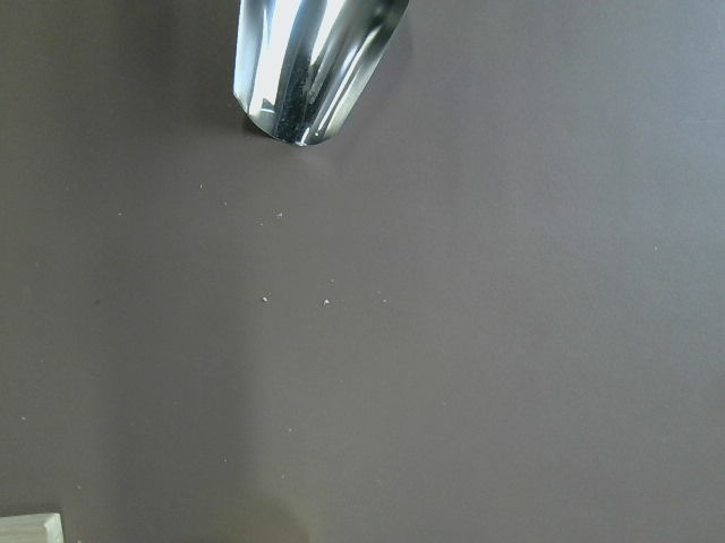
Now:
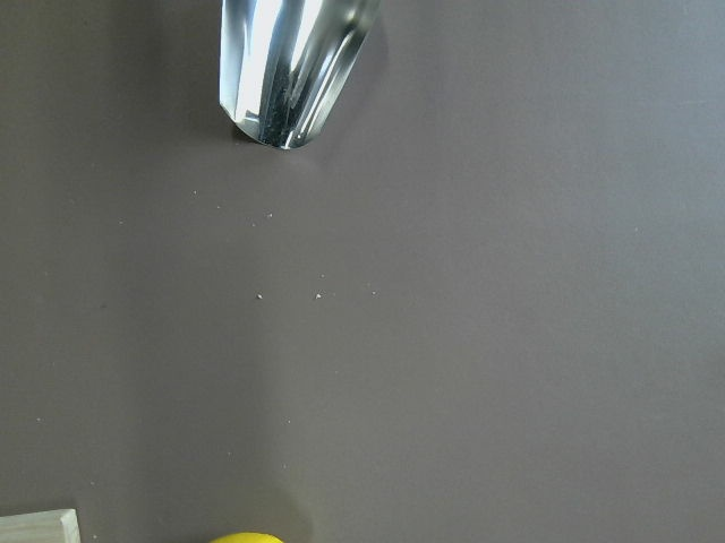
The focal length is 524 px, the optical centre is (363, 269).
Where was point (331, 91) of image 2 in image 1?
[353, 87]
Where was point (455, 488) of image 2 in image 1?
[458, 504]
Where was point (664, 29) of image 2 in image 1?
[695, 44]
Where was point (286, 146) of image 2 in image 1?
[301, 142]
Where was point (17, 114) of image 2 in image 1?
[12, 92]
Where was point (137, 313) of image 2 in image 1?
[134, 311]
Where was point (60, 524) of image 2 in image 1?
[44, 530]
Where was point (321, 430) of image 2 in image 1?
[323, 440]
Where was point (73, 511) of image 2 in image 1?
[57, 516]
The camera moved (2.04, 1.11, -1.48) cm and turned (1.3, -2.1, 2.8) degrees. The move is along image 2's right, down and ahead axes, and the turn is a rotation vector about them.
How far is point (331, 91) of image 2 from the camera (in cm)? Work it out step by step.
In image 1: (353, 87)
Lens distortion: small
Corrected for the turn = (353, 87) rotated by (-1.3, 2.1, -2.8) degrees = (364, 101)
Parallax in x = 364 - 331 = 33 px
Pixels from centre = 364 - 363 = 1 px
Depth = (focal length * move right - pixels from centre * move ahead) / parallax = (524 * 2.04 - 1 * (-1.48)) / 33 = (1068.96 - (-1.48)) / 33 = 1070.44 / 33 = 32.4 cm
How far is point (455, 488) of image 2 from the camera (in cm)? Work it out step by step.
In image 1: (458, 504)
Lens distortion: small
Corrected for the turn = (458, 504) rotated by (-1.3, 2.1, -2.8) degrees = (491, 515)
Parallax in x = 491 - 455 = 36 px
Pixels from centre = 491 - 363 = 128 px
Depth = (focal length * move right - pixels from centre * move ahead) / parallax = (524 * 2.04 - 128 * (-1.48)) / 36 = (1068.96 - (-189.44)) / 36 = 1258.4 / 36 = 35.0 cm
